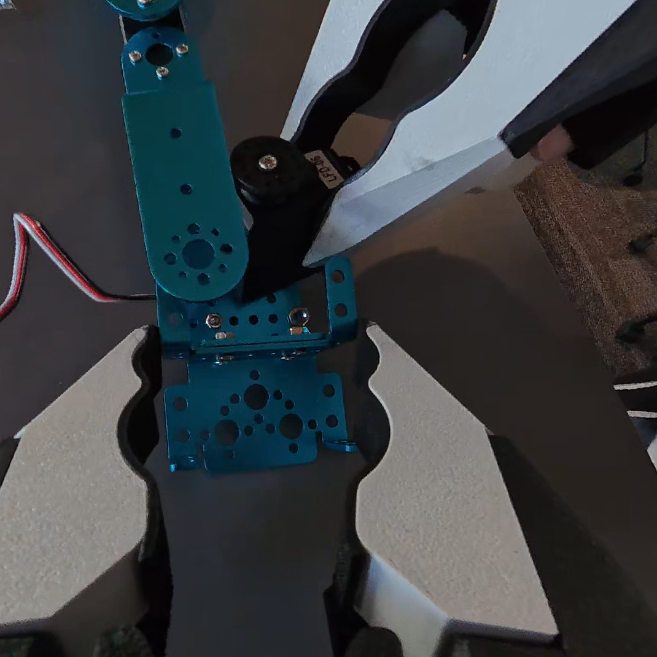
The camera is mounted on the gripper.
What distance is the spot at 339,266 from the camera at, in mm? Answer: 154mm.
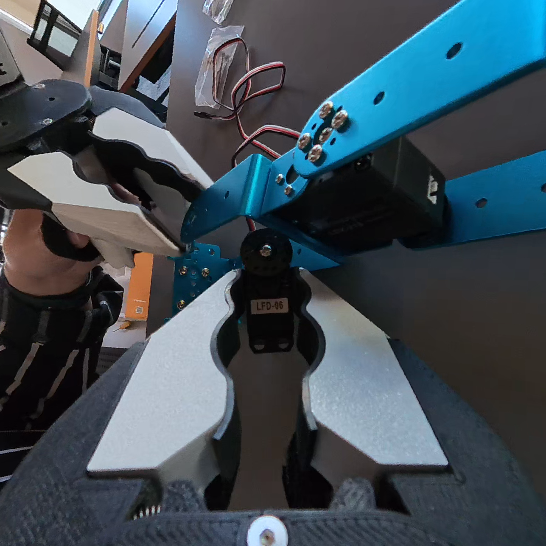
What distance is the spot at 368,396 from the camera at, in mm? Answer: 75mm.
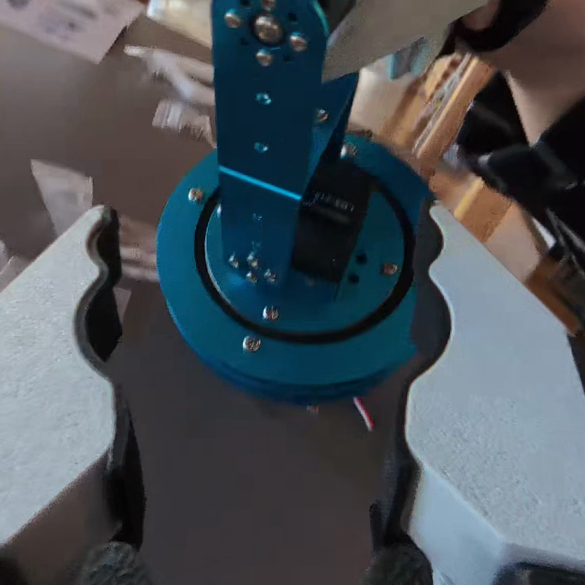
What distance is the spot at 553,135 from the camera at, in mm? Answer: 289mm.
